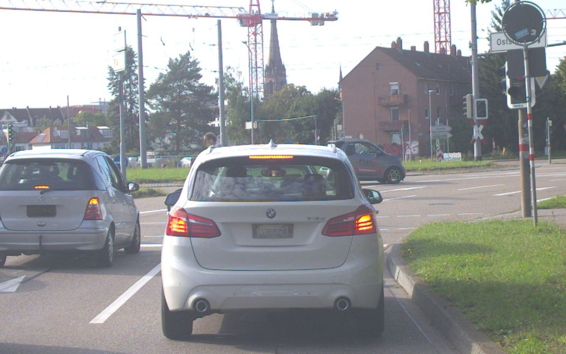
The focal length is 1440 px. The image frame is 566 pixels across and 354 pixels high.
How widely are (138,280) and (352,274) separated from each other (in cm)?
709

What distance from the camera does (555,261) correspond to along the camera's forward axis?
16.3 metres

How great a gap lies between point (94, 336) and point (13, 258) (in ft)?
23.9

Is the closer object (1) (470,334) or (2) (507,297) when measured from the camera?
(1) (470,334)

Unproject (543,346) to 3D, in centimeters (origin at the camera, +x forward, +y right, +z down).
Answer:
(952, 172, 111)

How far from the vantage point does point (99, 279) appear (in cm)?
1721

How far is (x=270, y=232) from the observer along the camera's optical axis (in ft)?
36.1

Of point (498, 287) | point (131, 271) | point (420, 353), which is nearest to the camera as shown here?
point (420, 353)

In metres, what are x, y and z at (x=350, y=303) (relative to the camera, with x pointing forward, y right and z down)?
(10.91, 0.51, 0.95)

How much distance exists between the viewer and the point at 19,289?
16022 mm

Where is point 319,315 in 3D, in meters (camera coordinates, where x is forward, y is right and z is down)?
(11.31, 0.29, 1.08)

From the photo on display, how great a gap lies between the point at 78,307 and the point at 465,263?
4415 millimetres

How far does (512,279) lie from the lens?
14.4 meters

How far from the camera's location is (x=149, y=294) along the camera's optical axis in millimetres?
15542

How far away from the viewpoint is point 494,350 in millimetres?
9818

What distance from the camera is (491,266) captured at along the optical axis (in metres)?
15.9

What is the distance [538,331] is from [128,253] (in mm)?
11507

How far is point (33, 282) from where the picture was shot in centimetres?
1699

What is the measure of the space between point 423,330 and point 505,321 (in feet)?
3.48

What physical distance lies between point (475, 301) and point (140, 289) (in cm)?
466

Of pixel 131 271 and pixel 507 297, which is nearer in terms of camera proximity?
pixel 507 297

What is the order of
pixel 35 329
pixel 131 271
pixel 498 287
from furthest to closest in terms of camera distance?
pixel 131 271
pixel 498 287
pixel 35 329
